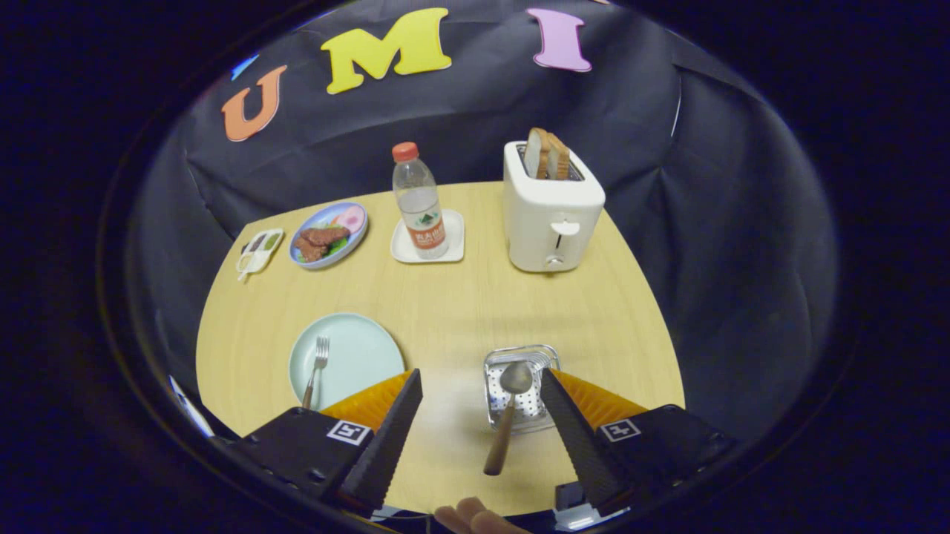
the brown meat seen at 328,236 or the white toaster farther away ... brown meat
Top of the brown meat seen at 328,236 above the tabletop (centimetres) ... 4
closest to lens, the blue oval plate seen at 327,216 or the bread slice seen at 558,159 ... bread slice
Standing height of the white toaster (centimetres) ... 17
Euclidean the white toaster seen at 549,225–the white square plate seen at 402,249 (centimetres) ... 28
